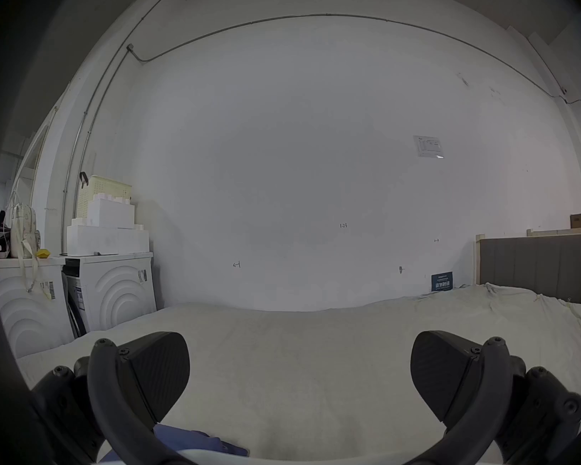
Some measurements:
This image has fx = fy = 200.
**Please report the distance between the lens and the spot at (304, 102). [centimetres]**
119.8 centimeters

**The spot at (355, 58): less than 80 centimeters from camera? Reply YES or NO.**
NO

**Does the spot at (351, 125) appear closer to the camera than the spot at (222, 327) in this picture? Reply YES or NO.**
NO

